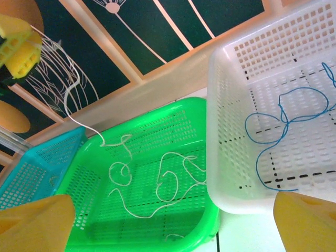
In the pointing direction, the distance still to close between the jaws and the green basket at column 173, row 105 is 31 centimetres.
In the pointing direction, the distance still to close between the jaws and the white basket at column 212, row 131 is 20 centimetres.
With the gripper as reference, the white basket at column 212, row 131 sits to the right.
